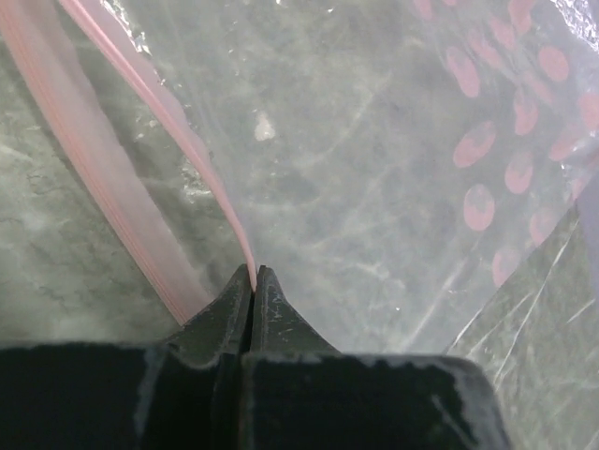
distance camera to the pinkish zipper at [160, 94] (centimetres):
14.6
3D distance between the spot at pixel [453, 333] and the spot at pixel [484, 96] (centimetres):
15.9
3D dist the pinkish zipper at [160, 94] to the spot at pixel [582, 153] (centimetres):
35.3
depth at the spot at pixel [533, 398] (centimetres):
34.1
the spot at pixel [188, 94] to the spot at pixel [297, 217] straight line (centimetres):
7.1
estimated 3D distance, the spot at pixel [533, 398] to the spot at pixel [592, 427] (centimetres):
14.8
